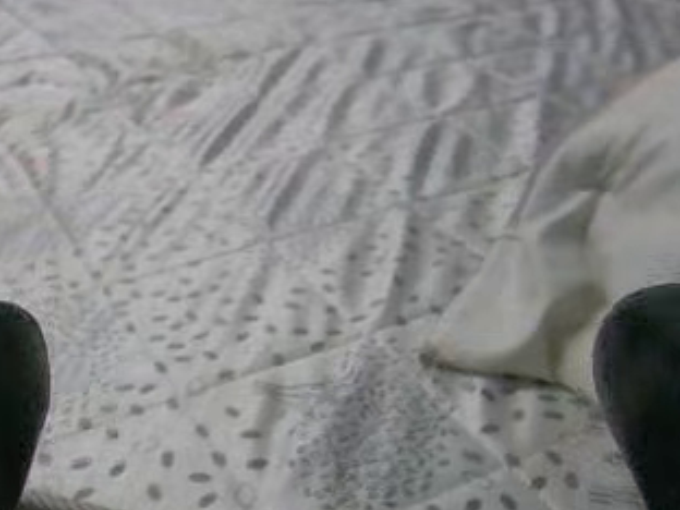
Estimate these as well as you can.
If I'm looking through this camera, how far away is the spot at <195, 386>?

0.396 m

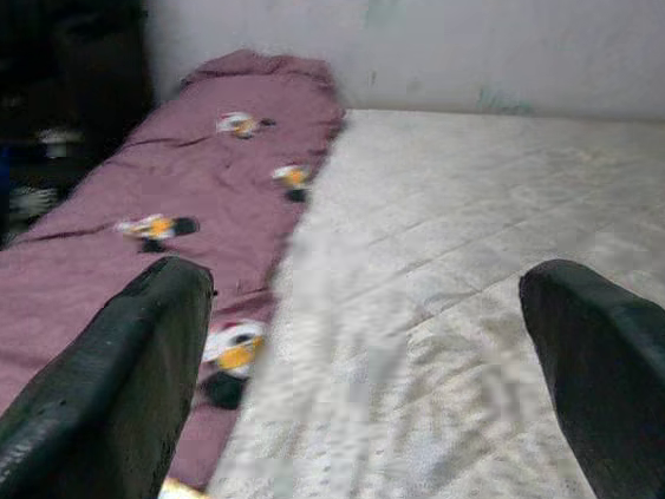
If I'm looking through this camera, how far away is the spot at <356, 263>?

0.747 m

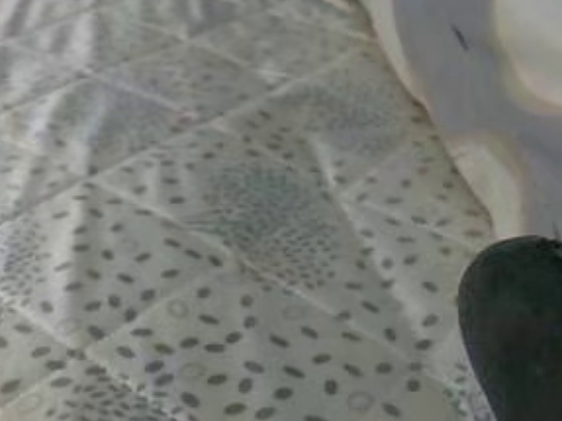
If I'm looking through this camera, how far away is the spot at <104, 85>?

0.519 m

